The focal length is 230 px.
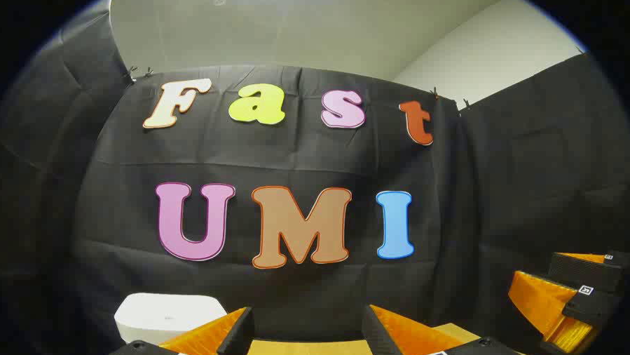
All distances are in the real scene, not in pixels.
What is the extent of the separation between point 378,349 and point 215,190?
685 mm

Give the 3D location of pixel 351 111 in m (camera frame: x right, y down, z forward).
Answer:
(0.145, -0.304, 0.845)

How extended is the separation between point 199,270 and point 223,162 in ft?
1.386

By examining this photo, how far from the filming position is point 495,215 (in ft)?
1.831

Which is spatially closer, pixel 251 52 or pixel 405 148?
pixel 405 148

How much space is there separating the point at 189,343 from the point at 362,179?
0.726 meters

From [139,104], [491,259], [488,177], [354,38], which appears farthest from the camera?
[354,38]

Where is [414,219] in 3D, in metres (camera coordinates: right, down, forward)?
(0.354, 0.159, 0.715)

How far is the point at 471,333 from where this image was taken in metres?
0.419

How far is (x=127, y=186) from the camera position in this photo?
24.50 inches

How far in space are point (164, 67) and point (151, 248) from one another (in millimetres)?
2394

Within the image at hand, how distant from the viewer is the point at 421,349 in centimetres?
6.6

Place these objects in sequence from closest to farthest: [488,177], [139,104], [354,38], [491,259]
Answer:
[491,259] < [488,177] < [139,104] < [354,38]

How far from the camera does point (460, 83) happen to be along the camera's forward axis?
36.59 inches

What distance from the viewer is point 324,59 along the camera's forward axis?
1.951 meters

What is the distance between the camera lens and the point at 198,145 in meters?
0.718

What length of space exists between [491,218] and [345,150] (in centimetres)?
59.7

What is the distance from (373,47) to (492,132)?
5.294 ft

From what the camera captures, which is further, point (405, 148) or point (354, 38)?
point (354, 38)

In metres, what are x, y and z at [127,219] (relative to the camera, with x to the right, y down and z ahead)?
(-0.694, 0.149, 0.585)

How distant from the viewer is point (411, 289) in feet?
2.092

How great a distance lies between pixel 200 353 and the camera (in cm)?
6.1

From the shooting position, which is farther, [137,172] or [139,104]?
[139,104]
